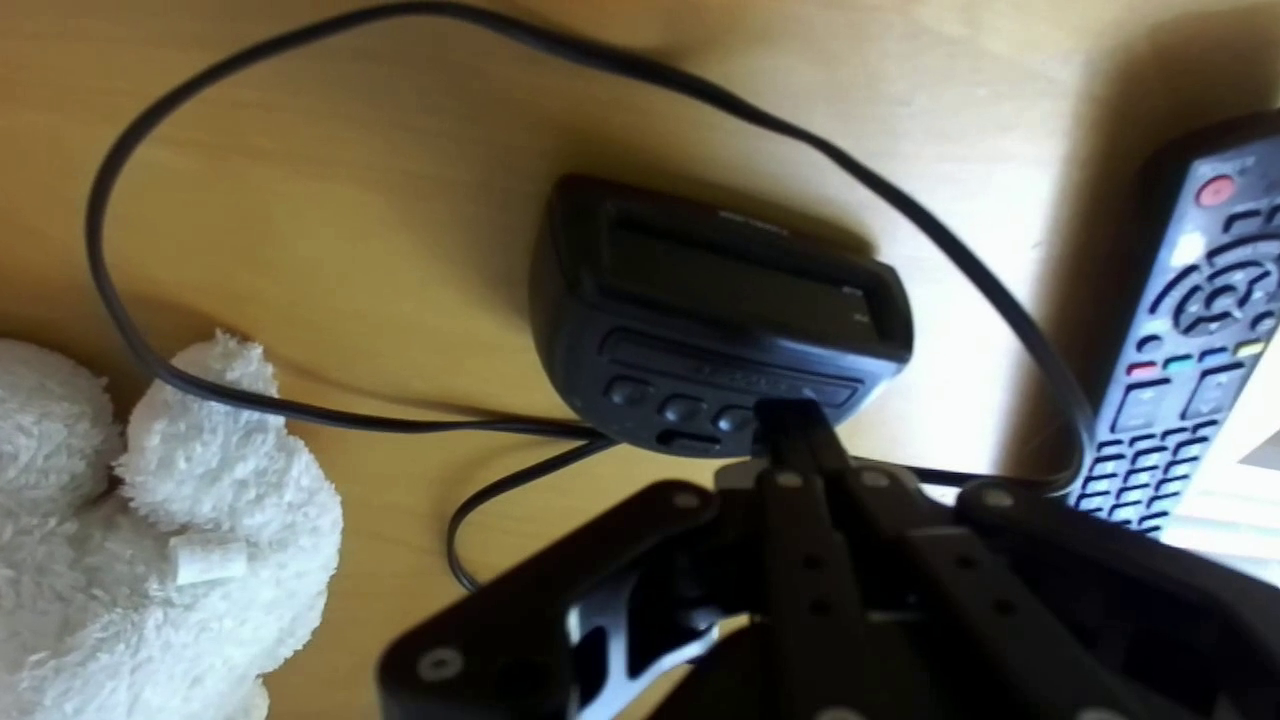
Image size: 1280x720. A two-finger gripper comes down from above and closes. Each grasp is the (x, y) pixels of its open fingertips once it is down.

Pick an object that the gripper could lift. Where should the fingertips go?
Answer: [[514, 378], [668, 123]]

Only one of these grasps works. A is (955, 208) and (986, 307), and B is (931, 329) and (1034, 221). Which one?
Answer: B

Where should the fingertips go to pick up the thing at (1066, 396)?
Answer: [[923, 311], [1035, 228]]

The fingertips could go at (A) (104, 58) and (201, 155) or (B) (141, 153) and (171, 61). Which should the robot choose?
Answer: A

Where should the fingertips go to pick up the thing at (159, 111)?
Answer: [[116, 35], [235, 144]]

